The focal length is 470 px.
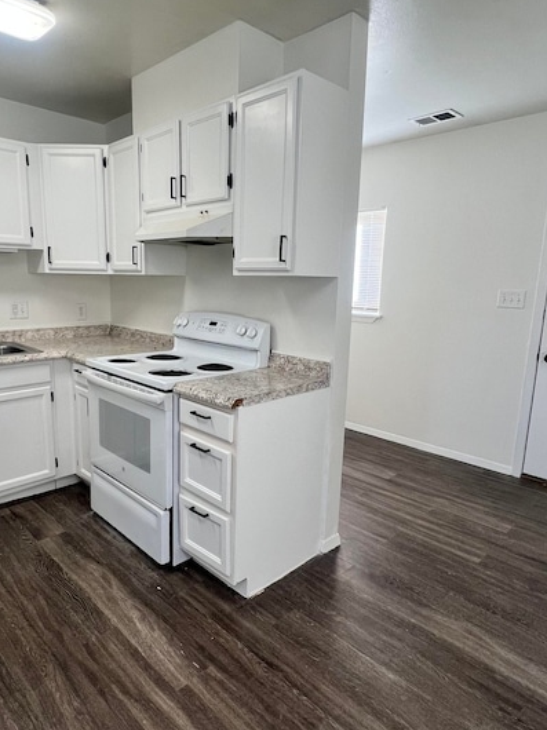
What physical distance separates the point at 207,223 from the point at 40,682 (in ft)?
6.69

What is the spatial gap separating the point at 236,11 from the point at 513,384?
3.06m

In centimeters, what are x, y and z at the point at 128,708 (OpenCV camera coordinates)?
(-50, 118, 156)

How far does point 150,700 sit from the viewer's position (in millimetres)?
1603

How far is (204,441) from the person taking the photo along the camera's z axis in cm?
208

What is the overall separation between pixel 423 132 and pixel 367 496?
287cm

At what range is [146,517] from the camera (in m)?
2.35

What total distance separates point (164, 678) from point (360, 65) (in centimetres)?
273

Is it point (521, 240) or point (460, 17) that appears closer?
point (460, 17)

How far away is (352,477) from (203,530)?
171 centimetres

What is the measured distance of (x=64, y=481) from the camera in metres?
3.15

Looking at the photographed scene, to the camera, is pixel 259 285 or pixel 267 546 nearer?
pixel 267 546

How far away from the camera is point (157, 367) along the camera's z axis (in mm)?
2580

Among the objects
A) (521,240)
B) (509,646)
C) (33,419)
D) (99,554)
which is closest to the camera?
(509,646)

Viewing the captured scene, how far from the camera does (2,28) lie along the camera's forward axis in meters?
2.10

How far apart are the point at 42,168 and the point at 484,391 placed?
361 centimetres

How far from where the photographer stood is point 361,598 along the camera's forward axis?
223 centimetres

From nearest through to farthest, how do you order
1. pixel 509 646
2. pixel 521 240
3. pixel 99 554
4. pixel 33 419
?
pixel 509 646, pixel 99 554, pixel 33 419, pixel 521 240

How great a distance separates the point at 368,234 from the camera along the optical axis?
14.7 feet

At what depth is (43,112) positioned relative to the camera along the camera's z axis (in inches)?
132

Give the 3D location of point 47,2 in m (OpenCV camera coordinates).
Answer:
(-1.01, -1.61, 2.04)

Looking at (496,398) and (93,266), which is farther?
(496,398)

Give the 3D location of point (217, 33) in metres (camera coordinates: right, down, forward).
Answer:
(-0.29, -1.64, 2.34)
